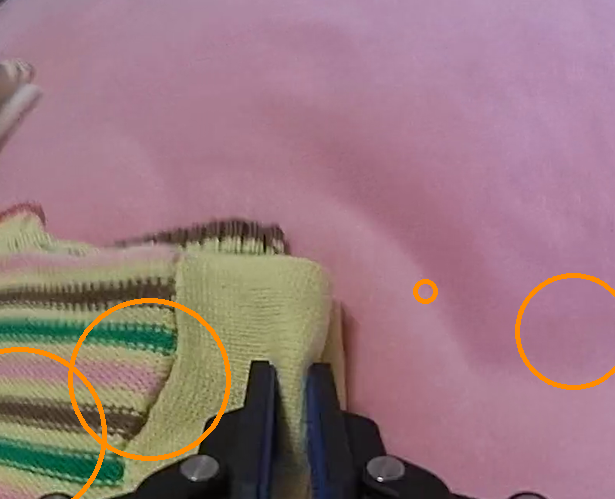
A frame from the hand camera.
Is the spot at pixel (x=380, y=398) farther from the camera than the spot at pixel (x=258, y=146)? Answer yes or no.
no
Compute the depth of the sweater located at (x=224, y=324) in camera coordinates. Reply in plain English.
I'd estimate 13 centimeters.
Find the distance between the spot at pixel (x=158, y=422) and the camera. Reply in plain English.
11 centimeters, roughly.
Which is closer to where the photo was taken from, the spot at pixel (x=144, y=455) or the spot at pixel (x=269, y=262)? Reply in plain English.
The spot at pixel (x=144, y=455) sits closer.
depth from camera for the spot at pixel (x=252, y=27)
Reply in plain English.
28 centimeters, roughly.
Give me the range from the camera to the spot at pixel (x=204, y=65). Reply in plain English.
Its depth is about 28 centimeters.
